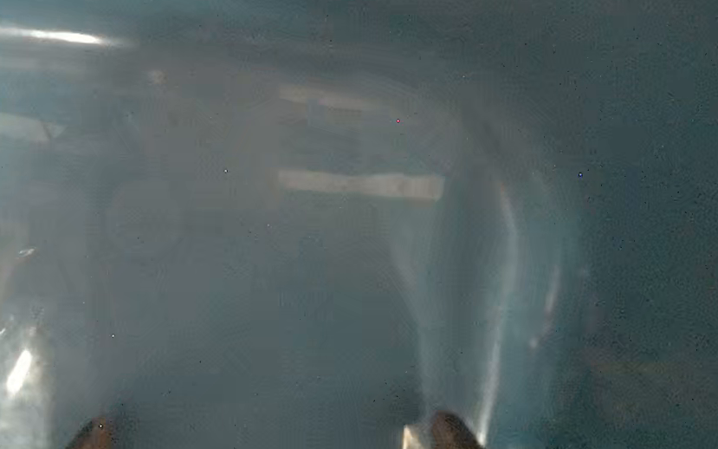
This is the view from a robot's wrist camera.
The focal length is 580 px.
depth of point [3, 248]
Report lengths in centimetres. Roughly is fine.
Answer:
9 cm
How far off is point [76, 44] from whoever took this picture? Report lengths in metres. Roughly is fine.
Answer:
0.08 m
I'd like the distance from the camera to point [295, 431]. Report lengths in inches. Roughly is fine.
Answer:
4 in
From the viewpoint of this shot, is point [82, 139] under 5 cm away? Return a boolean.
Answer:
false
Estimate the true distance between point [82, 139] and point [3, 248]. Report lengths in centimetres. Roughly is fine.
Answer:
2 cm
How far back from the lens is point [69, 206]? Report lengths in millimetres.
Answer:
90 mm
